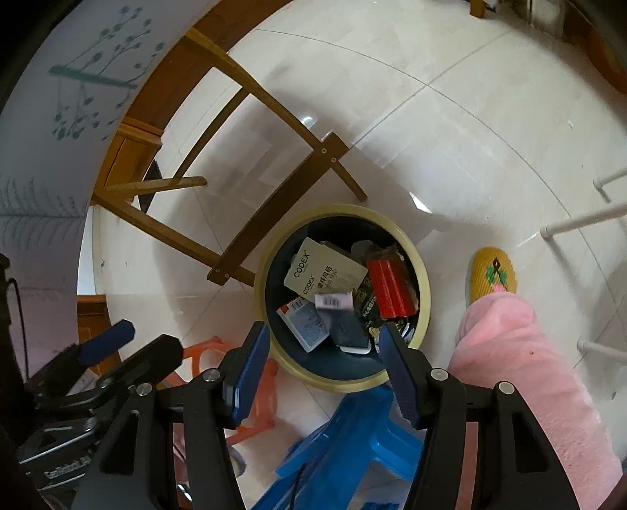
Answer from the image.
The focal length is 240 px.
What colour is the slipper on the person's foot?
Mustard yellow
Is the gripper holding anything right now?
No, its jaws are open and nothing is held between them.
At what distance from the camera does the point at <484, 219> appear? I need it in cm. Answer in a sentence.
From the lens, the point at <484, 219> is about 42.4 cm away.
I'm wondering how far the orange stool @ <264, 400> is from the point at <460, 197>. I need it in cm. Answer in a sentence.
As the crow flies, the point at <460, 197> to the orange stool @ <264, 400> is 72.5 cm.
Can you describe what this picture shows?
A black gripper is held above a round bin full of small boxes and other items on a pale tiled floor, with plastic stools, wooden furniture and a person's pink-clothed leg around it.
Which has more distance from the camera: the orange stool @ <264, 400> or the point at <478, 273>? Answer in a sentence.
Looking at the point at <478, 273> and the orange stool @ <264, 400>, the one further back is the orange stool @ <264, 400>.
